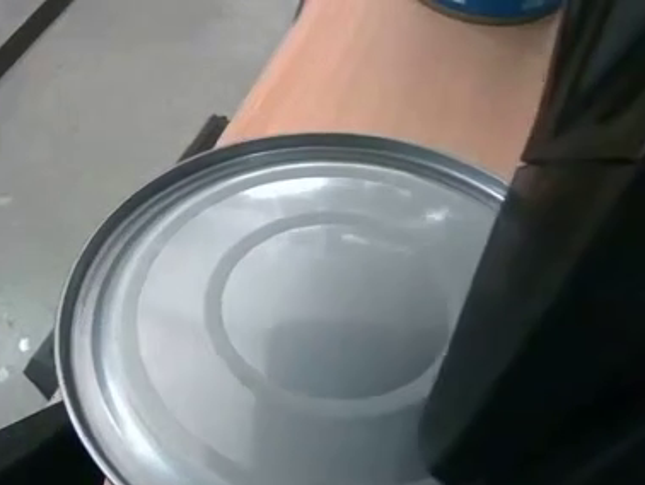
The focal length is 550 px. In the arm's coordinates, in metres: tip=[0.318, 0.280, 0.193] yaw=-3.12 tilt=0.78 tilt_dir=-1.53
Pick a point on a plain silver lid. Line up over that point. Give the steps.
Plain silver lid: pixel (272, 325)
Spot straight below the gripper: (327, 410)
Gap right in the picture: about -0.009 m
Gap up in the picture: about 0.006 m
Picture right, in the arm's axes = (cos(yaw), sin(yaw)) = (cos(-3.12), sin(-3.12)) = (-1.000, -0.022)
Picture up, in the arm's axes = (-sin(yaw), cos(yaw)) = (0.022, -1.000)
Move = gap right * picture right + gap up * picture up = -0.009 * (-1.000, -0.022) + 0.006 * (0.022, -1.000) = (0.009, -0.006) m
Target = tip + move = (0.318, 0.280) + (0.009, -0.006) = (0.327, 0.274) m
Distance to move = sqrt(0.009^2 + (-0.006)^2) = 0.011 m
Lined up before moving (within 0.02 m)? 0.011 < 0.02, so yes
